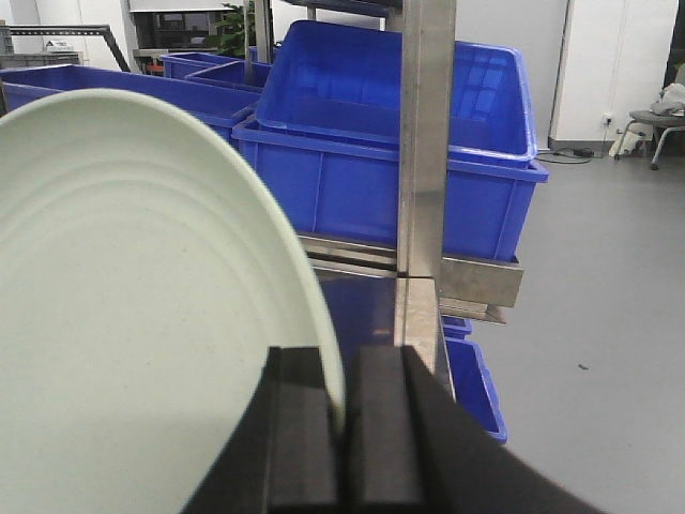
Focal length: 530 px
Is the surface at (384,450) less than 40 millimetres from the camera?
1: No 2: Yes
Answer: 1
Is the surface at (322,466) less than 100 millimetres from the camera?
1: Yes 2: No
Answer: 1
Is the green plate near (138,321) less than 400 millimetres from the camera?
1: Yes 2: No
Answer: 1
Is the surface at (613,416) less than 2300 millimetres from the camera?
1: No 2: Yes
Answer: 2
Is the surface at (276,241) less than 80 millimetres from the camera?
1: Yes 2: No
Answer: 2
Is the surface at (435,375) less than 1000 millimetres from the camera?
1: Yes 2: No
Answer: 1
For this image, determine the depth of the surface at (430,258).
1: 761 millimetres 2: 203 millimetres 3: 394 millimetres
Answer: 1
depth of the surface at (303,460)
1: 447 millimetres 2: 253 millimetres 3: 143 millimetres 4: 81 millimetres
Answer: 4
